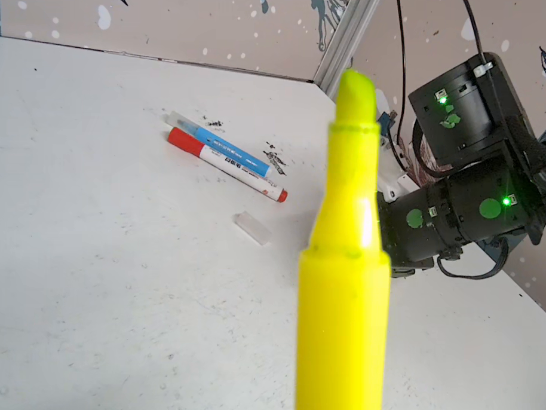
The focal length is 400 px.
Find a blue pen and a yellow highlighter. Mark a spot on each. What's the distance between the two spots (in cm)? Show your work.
Blue pen: pixel (201, 134), depth ≈ 48.0 cm
Yellow highlighter: pixel (344, 263), depth ≈ 6.5 cm
Offset across the image ≈ 19.3 cm
Depth offset = 48.0 - 6.5 = 41.5 cm
Straight-line distance = √(offset across the image² + depth offset²) = √(19.3² + 41.5²) = 45.8 cm
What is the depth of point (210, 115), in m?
0.54
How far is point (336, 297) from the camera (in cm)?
6.5
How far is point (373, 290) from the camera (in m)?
0.07
